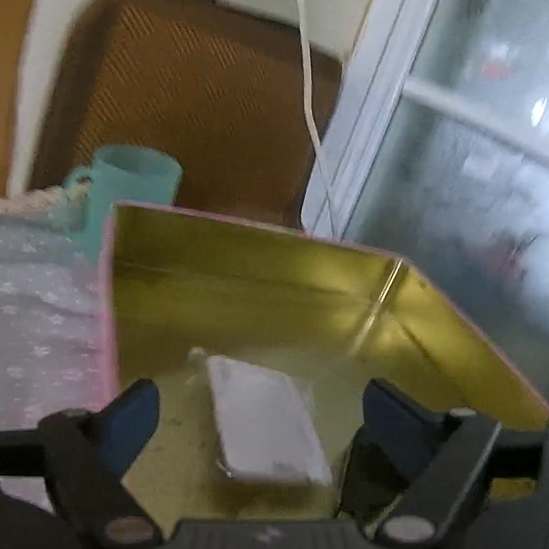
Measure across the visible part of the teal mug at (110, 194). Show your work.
Physical size ≈ 11.1 cm
Edges: (66, 228), (165, 153)
Size in pixels = √((165 - 66)² + (228 - 153)²) = 124 px
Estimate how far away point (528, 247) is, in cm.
44.5
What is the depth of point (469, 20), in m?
0.468
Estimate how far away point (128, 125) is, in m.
0.386
